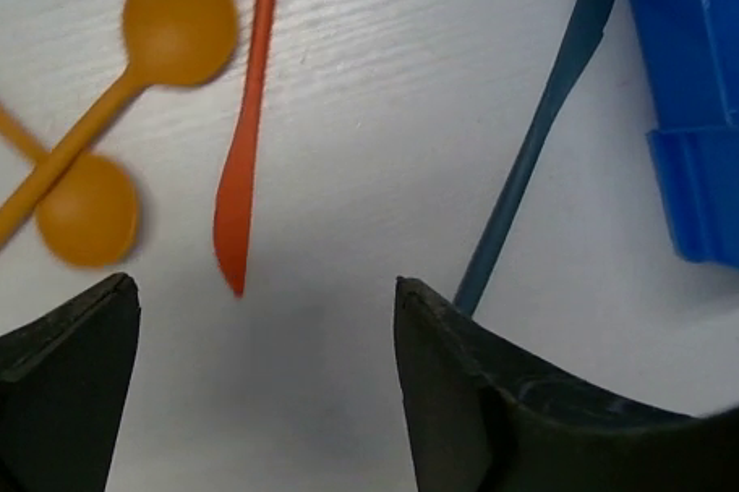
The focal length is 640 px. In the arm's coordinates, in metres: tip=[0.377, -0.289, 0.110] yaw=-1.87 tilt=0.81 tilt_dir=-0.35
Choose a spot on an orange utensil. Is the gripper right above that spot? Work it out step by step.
Orange utensil: pixel (235, 198)
Going straight down, the gripper lands at: (261, 245)
Error right in the image: about -0.011 m
Error up in the image: about 0.018 m
Image right, in the arm's axes = (cos(yaw), sin(yaw)) = (cos(-1.87), sin(-1.87)) = (-0.295, -0.956)
Image up, in the arm's axes = (-sin(yaw), cos(yaw)) = (0.956, -0.295)
Move = error right * image right + error up * image up = -0.011 * (-0.295, -0.956) + 0.018 * (0.956, -0.295) = (0.020, 0.005) m
New position = tip + move = (0.377, -0.289) + (0.020, 0.005) = (0.397, -0.284) m
Length of the move = sqrt(0.020^2 + 0.005^2) = 0.021 m
Lined up (within 0.02 m)? 0.021 >= 0.02, so no
